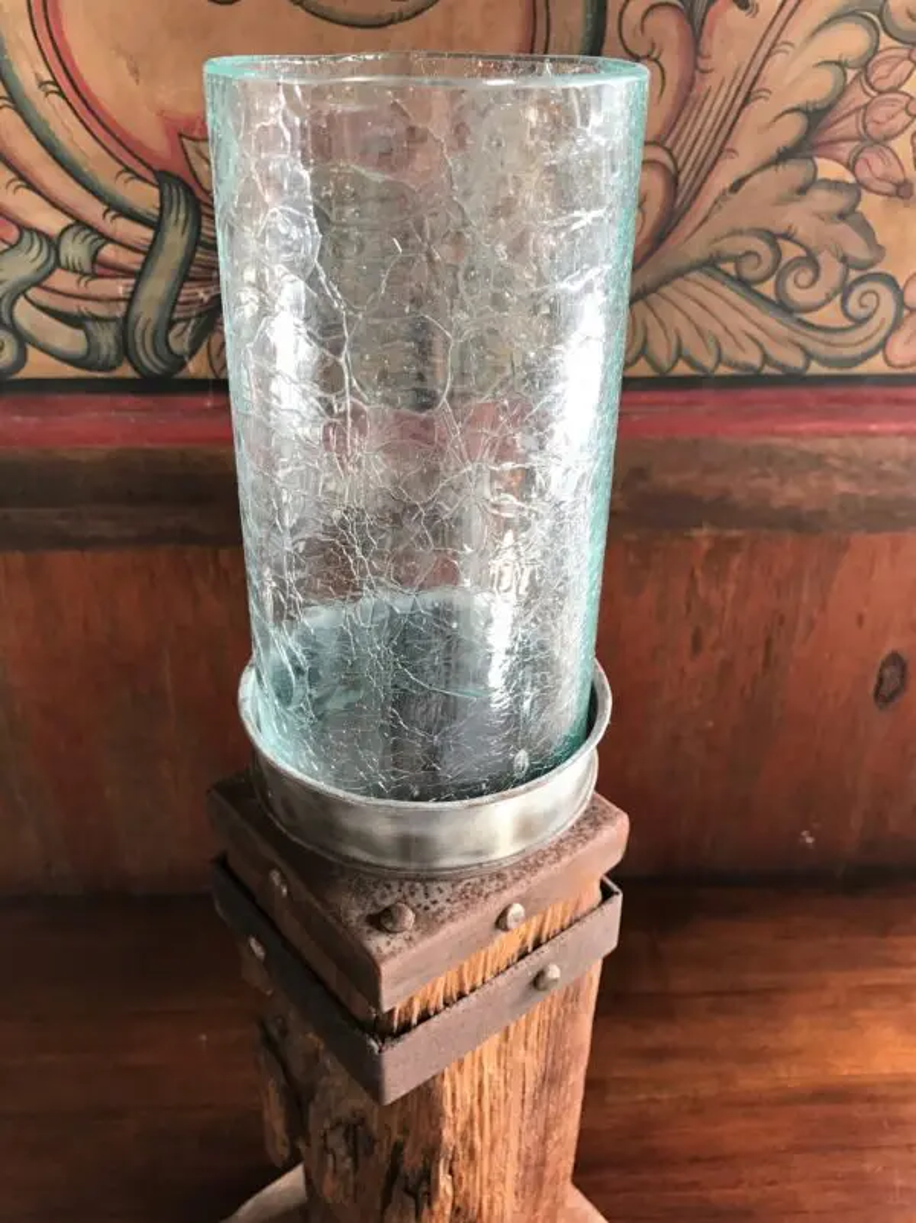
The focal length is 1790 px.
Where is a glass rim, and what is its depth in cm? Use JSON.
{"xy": [393, 78], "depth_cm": 52.4}
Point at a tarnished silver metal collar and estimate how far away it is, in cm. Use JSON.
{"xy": [428, 822], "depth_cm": 57.6}
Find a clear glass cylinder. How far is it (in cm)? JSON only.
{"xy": [426, 402], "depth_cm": 60.5}
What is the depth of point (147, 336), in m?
0.76
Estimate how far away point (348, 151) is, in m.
0.54
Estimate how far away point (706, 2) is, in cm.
70.1
